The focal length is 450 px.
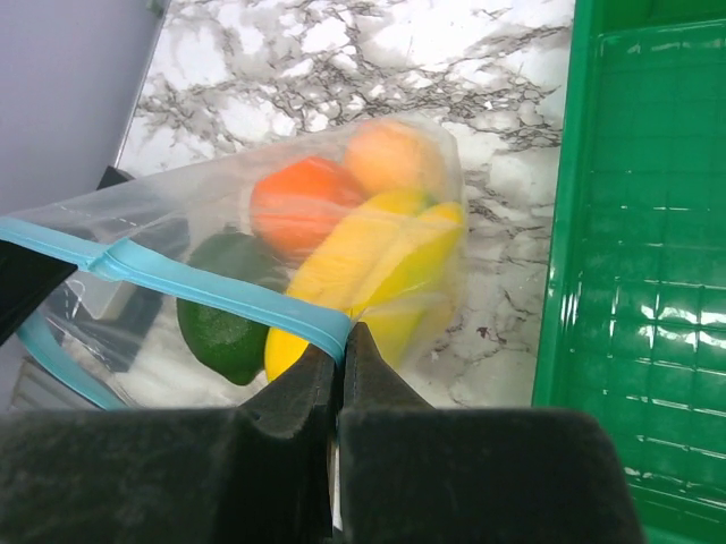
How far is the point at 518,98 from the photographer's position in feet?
1.237

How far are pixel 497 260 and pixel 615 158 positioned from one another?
0.117 m

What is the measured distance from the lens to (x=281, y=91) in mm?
485

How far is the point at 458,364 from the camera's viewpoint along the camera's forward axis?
14.54 inches

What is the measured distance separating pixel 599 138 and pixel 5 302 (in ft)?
1.282

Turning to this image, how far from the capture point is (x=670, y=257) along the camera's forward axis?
0.314 metres

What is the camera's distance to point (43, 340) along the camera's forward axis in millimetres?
222

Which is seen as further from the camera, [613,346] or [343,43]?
[343,43]

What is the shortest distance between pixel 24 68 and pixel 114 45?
0.390 ft

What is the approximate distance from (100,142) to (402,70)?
449 mm

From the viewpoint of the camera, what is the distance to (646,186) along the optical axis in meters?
0.326

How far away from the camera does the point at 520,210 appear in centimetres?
36.5

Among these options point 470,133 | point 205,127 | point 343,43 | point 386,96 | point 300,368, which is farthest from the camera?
point 205,127

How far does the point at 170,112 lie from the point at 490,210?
0.423 meters

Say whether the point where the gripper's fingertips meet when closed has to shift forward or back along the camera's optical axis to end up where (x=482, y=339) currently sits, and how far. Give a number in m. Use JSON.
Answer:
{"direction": "forward", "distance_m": 0.215}

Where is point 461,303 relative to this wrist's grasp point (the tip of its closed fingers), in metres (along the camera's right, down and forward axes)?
(0.085, 0.004, 0.222)

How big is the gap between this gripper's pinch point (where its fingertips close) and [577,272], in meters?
0.251

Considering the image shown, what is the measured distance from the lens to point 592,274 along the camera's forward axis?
13.11 inches

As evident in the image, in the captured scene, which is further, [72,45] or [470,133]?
[72,45]

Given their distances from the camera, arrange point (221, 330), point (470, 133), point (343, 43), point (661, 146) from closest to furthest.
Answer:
point (221, 330) → point (661, 146) → point (470, 133) → point (343, 43)

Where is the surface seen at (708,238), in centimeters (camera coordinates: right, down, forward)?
(23.8, -2.6, 30.6)

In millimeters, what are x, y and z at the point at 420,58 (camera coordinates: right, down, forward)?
(51, -207, 421)

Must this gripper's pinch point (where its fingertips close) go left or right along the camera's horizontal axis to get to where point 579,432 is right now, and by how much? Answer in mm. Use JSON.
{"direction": "right", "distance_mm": 21}

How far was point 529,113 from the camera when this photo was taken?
37.2 cm

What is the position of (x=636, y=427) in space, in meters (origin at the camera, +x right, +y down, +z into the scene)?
(0.190, 0.107, 0.309)

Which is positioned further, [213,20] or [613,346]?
[213,20]

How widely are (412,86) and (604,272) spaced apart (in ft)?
0.786
